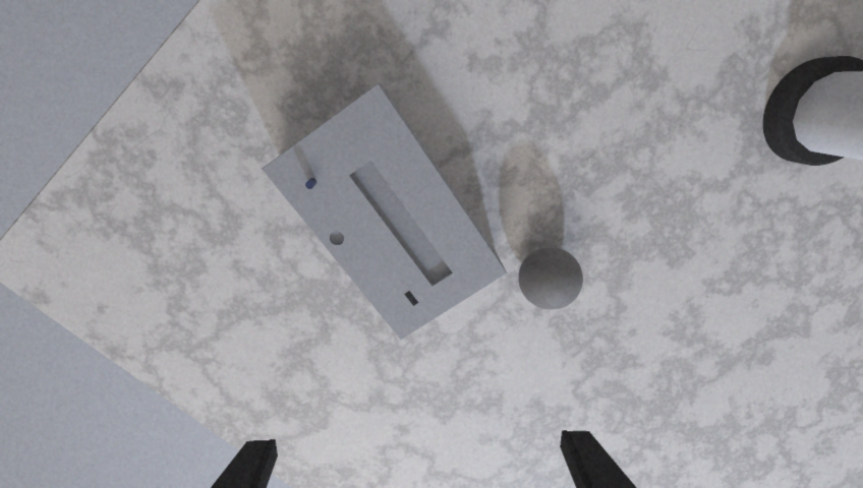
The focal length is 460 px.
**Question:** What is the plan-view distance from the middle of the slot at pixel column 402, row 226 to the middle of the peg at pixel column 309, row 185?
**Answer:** roughly 0.077m

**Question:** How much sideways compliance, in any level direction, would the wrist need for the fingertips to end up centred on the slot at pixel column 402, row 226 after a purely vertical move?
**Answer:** roughly 0.009m

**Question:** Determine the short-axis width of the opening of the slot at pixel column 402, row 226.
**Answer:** roughly 0.021m

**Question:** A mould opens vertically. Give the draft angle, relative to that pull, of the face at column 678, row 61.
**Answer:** roughly 90°

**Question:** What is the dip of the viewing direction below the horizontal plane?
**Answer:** roughly 71°

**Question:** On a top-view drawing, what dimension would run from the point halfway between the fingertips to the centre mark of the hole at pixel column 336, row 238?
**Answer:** roughly 0.062m

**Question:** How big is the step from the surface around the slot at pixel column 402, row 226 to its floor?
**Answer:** roughly 0.006m

